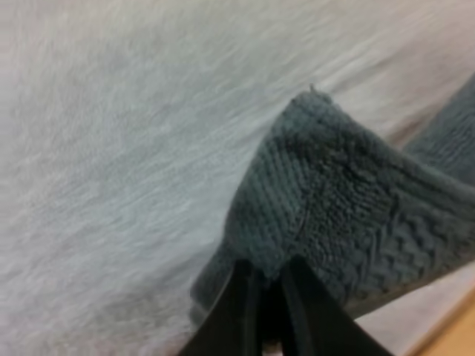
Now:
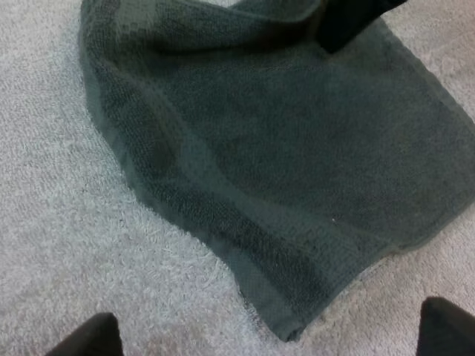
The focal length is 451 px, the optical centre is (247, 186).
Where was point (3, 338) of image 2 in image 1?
out of view
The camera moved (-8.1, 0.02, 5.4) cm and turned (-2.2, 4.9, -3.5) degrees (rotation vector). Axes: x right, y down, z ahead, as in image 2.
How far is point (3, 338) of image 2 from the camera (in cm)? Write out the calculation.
Same point in image 1: out of view, so can't triangulate
Depth by eye ≈ 23.7 cm
